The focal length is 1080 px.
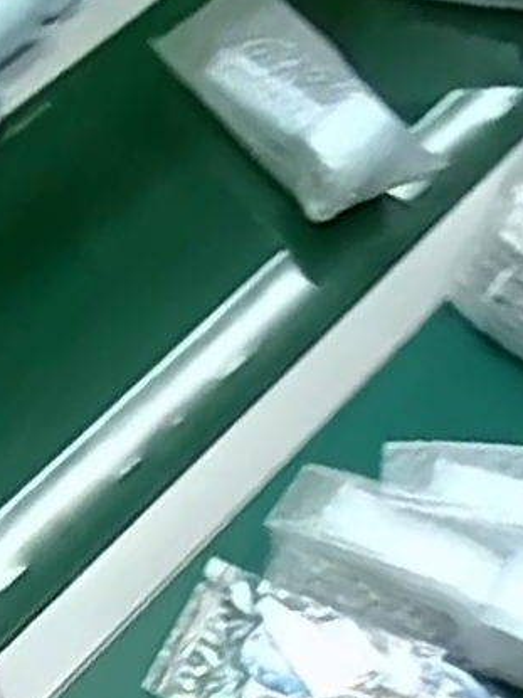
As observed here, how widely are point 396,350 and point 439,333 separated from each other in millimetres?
30

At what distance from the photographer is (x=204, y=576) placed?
2.020 ft

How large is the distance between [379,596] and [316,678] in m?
0.06

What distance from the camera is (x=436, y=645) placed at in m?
0.58

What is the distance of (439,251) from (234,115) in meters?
0.19

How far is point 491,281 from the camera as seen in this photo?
2.299ft

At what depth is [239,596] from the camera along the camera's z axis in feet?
1.99

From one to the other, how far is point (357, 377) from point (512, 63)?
0.35 meters

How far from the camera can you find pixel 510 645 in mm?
559

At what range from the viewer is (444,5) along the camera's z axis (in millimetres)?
916

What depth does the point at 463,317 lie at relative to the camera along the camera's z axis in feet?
2.36

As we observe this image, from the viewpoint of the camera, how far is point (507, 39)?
3.050ft

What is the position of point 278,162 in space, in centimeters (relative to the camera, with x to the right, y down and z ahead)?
(1.0, -12.6, 77.7)

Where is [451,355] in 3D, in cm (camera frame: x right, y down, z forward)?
(12.3, 0.7, 72.2)

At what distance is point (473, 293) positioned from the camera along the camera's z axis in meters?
0.71

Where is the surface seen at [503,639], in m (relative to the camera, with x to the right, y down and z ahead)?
(0.127, 0.153, 0.560)
